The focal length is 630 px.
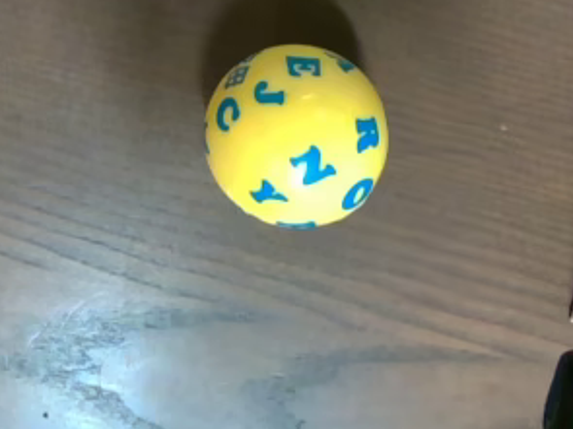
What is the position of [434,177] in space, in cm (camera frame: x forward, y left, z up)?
(27.4, -6.2, 1.6)

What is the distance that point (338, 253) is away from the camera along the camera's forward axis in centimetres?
27.2

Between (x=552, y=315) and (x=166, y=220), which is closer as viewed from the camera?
(x=166, y=220)

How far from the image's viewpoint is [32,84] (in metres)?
0.244

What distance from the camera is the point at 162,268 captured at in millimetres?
261

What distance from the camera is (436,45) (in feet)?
0.877

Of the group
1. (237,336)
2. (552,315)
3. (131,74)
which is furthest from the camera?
(552,315)

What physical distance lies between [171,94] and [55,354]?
0.118m

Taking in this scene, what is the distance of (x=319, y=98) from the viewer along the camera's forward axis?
0.200m

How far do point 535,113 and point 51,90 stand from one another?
20.5cm

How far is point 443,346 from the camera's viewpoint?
0.285m

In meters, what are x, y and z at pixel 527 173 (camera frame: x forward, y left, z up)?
(0.281, -0.103, 0.018)

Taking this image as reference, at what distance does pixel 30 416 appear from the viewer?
10.26 inches

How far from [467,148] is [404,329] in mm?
82

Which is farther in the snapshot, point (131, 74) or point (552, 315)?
point (552, 315)

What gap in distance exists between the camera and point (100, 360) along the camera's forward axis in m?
0.262

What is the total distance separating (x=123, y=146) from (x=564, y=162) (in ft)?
0.622

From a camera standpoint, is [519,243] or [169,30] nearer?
[169,30]

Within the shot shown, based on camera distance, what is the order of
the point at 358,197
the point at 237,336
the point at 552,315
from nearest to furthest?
1. the point at 358,197
2. the point at 237,336
3. the point at 552,315

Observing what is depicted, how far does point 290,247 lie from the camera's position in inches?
10.57

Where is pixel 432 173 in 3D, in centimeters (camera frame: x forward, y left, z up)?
(27.4, -6.1, 1.8)

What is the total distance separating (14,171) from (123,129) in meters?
0.047

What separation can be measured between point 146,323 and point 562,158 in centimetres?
19.2
